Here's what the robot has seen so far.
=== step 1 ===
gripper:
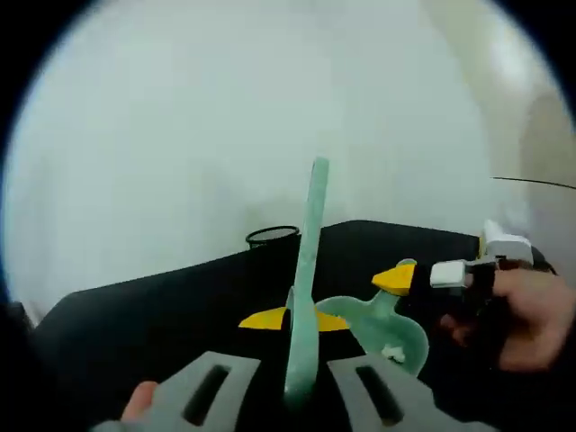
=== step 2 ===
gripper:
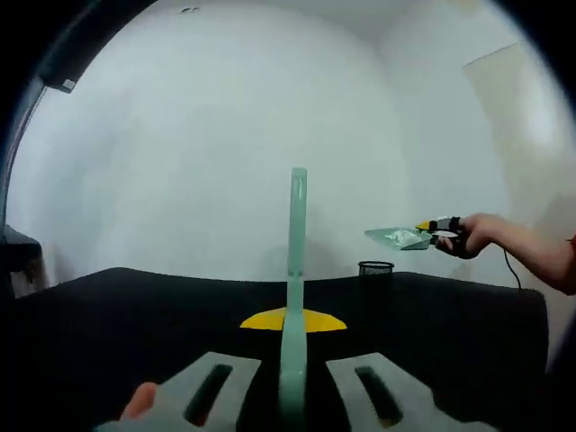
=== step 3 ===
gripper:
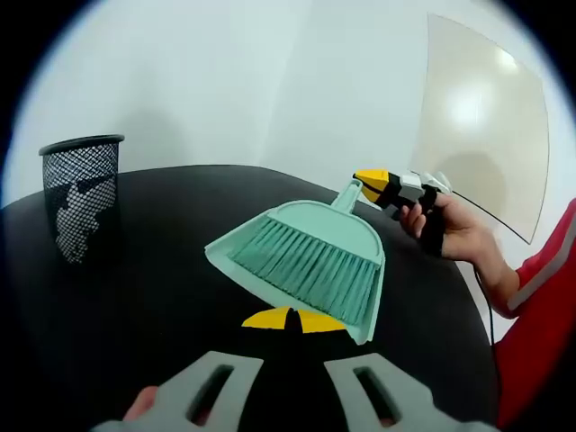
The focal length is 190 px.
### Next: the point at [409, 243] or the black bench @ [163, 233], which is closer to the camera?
The black bench @ [163, 233], it seems.

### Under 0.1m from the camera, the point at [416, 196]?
No

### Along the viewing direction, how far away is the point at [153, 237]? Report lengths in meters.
It's about 0.145m away.

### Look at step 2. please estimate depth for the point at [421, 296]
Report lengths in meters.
Close to 0.394m.

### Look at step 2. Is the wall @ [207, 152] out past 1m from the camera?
No

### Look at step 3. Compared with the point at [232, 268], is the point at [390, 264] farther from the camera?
Yes

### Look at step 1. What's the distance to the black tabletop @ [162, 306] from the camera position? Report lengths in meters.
It's roughly 0.266m from the lens.

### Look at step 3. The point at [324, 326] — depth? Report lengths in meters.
That's 0.085m.

